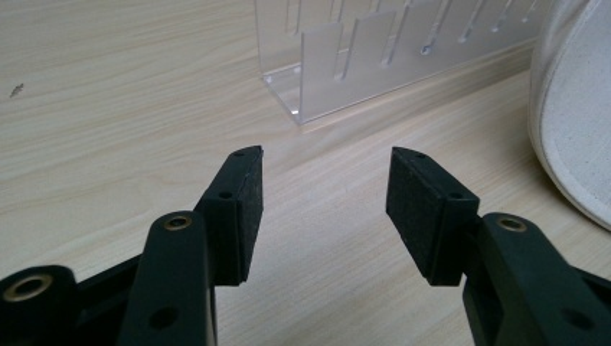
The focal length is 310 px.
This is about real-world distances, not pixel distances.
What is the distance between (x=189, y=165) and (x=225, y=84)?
83mm

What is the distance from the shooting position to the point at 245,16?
0.313 metres

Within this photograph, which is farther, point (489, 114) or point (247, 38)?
point (247, 38)

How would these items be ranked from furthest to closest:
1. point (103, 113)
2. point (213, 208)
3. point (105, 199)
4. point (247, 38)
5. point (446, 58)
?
point (247, 38) → point (446, 58) → point (103, 113) → point (105, 199) → point (213, 208)

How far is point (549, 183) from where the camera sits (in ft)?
0.649

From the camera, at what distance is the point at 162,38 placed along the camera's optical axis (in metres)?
0.284

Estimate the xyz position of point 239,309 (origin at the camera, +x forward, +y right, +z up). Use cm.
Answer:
(14.5, -3.1, -6.3)

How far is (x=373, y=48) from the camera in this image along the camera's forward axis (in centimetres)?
20.0

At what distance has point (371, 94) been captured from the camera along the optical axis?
235 mm

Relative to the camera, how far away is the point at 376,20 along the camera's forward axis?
18.5 cm

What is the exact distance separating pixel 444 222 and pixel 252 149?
0.214ft

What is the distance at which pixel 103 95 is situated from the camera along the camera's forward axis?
233 mm

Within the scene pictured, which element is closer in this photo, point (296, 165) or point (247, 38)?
point (296, 165)

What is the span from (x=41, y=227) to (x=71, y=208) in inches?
0.63

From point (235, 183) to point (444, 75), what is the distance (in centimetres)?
24.1

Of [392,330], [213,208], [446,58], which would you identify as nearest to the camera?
[213,208]

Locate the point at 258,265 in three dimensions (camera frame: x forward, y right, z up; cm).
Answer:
(15.8, -2.4, -4.7)

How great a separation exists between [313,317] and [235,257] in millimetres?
80

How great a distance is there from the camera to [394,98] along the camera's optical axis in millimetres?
243

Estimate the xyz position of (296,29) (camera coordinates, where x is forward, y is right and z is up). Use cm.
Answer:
(23.6, -0.7, 10.9)

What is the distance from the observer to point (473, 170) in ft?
0.662

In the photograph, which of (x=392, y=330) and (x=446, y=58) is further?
(x=446, y=58)

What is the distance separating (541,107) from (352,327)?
0.503 feet
